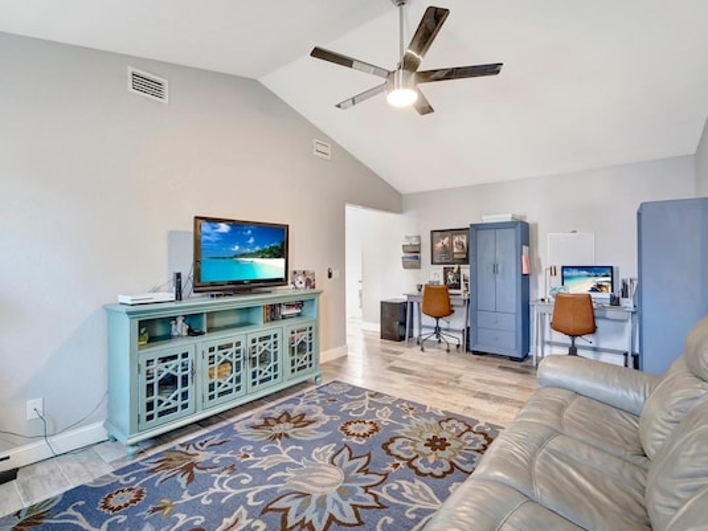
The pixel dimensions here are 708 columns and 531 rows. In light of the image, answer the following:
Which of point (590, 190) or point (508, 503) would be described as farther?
point (590, 190)

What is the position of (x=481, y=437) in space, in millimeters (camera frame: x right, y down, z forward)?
(890, 1206, 2419)

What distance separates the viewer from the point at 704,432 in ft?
3.41

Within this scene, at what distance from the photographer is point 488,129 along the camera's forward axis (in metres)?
3.74

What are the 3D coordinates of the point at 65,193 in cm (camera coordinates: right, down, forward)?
(-192, -47, 236)

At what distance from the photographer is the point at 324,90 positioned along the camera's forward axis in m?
3.53

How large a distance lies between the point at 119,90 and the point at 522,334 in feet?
15.3

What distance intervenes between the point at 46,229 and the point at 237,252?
4.13 ft

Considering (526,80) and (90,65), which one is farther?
(526,80)

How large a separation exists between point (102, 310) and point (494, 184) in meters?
4.69

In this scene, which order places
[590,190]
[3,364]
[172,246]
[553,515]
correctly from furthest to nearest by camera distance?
[590,190] > [172,246] > [3,364] > [553,515]

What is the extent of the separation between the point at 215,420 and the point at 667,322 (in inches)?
150

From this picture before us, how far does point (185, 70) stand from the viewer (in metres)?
2.99

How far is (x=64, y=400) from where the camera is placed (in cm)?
236

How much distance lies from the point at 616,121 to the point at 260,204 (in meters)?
3.54

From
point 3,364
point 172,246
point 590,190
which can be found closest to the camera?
point 3,364

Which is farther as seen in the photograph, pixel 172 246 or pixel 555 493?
pixel 172 246

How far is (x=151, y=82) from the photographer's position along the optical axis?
9.10ft

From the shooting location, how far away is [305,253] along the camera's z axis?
160 inches

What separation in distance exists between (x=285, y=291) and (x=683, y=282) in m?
3.43

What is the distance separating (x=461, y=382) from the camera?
3.57m

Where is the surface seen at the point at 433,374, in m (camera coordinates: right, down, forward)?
(0.88, 1.20, 3.83)

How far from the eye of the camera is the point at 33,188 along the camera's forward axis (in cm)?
225
